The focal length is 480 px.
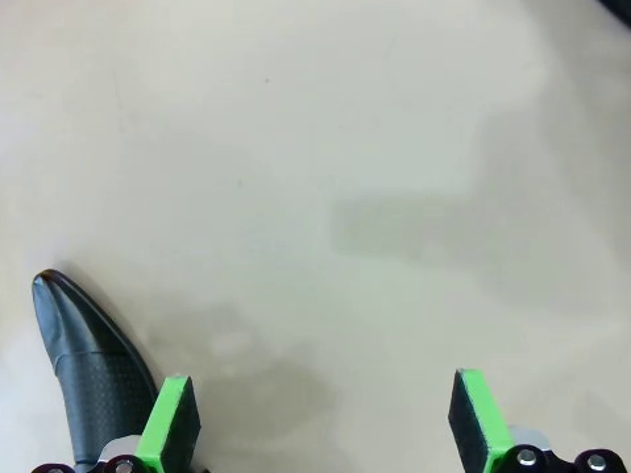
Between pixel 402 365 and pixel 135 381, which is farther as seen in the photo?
pixel 135 381

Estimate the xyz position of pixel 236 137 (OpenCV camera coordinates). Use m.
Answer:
(-0.045, -0.056, 0.265)

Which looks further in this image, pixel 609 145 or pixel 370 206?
pixel 370 206

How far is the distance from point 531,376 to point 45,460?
50.8 centimetres

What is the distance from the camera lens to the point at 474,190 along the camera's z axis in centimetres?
23.1

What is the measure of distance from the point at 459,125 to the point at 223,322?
18.7 cm

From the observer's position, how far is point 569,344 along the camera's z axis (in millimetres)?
234

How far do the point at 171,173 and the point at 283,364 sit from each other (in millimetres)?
139

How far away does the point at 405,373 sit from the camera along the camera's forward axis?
27.0 cm

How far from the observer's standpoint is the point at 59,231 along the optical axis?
332 millimetres

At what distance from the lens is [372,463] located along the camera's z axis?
11.64 inches

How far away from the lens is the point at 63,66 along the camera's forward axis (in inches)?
11.53

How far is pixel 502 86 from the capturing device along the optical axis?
0.213m

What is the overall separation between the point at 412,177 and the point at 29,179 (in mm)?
291

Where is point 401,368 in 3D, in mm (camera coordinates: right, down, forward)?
(50, 77, 270)

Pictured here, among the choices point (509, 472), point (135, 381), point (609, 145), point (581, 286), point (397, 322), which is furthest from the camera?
point (135, 381)

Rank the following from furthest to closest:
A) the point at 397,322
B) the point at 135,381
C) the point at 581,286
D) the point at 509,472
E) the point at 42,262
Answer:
the point at 42,262, the point at 135,381, the point at 397,322, the point at 581,286, the point at 509,472

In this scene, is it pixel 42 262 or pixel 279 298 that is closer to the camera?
pixel 279 298

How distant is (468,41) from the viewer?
8.37 inches

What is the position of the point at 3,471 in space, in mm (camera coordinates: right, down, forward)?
(-435, 323, 506)

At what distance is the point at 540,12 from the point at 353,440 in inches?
10.86

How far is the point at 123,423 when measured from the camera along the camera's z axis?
0.961 feet

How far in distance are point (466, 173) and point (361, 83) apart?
0.070 meters
